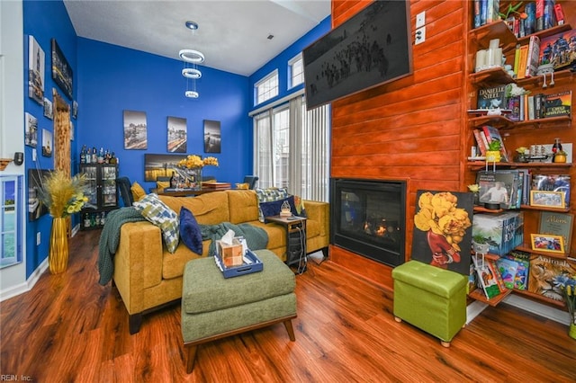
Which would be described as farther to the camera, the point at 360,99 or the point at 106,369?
the point at 360,99

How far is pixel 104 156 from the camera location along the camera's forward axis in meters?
5.06

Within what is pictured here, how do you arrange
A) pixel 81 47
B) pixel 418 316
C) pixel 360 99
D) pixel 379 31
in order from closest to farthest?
1. pixel 418 316
2. pixel 379 31
3. pixel 360 99
4. pixel 81 47

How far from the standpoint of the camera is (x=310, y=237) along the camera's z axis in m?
3.07

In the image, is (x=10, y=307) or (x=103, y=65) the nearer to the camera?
(x=10, y=307)

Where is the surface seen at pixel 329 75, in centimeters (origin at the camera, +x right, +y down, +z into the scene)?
(46, -127, 273)

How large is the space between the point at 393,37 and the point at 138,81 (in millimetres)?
5513

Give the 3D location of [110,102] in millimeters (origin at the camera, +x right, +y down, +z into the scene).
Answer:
(-3717, -1854, 5227)

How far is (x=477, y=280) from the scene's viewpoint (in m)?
2.01

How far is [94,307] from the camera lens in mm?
2092

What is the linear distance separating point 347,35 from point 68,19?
486cm

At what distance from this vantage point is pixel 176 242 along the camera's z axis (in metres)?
2.01

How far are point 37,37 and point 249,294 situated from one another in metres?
3.64

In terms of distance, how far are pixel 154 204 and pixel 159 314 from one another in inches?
34.7

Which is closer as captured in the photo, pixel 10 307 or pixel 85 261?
pixel 10 307

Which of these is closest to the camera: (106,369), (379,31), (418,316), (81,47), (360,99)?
(106,369)

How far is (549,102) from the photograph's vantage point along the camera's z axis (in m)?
1.88

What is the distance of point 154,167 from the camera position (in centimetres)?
568

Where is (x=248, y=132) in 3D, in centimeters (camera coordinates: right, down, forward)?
(-106, -160, 677)

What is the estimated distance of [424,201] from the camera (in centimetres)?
210

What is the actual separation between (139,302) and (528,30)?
3.52 metres

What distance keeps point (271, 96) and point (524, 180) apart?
517cm

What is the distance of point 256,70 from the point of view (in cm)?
639
